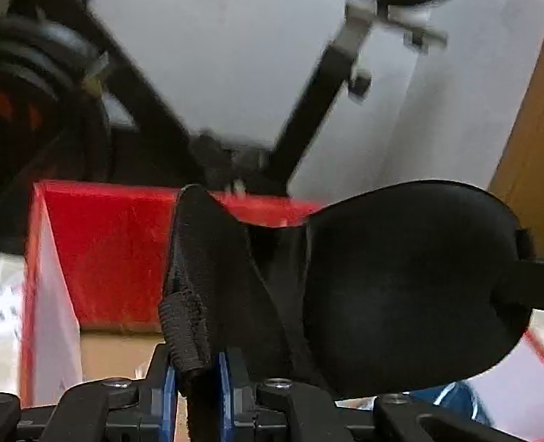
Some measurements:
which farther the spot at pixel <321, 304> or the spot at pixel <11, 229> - the spot at pixel <11, 229>
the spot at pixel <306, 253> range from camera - 0.228 m
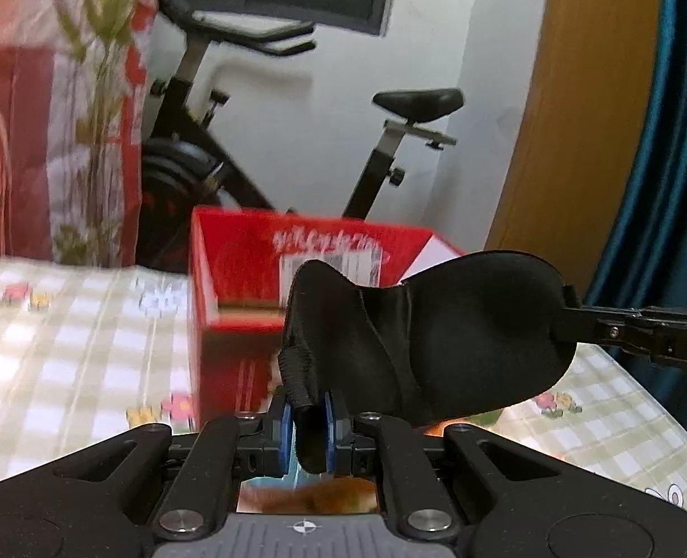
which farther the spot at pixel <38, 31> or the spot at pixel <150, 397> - the spot at pixel <38, 31>
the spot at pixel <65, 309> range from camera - 0.419 m
